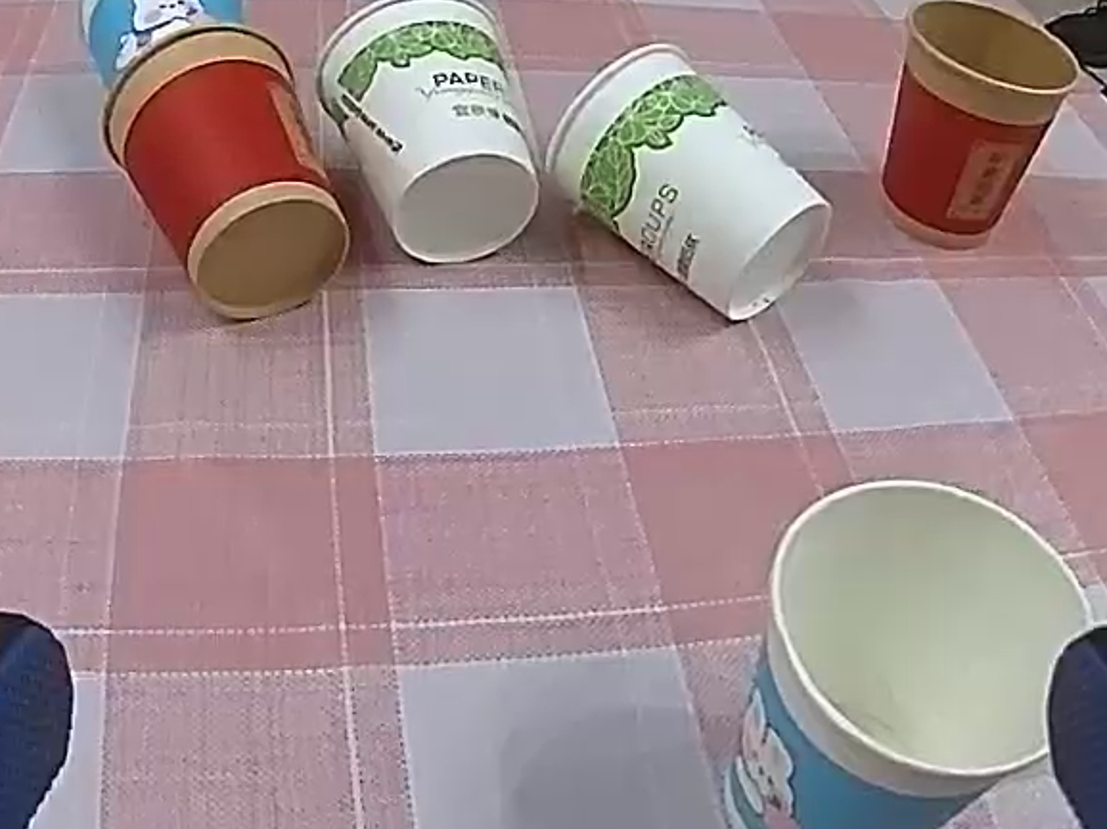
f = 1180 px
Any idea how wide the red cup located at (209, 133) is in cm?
Edge to edge, the red cup located at (209, 133) spans 6.0 cm.
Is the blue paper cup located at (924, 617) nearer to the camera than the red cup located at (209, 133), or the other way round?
For the red cup located at (209, 133) versus the blue paper cup located at (924, 617), closer to the camera is the blue paper cup.
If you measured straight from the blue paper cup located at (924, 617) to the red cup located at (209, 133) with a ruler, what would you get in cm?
The segment joining the blue paper cup located at (924, 617) and the red cup located at (209, 133) has a length of 26.6 cm.
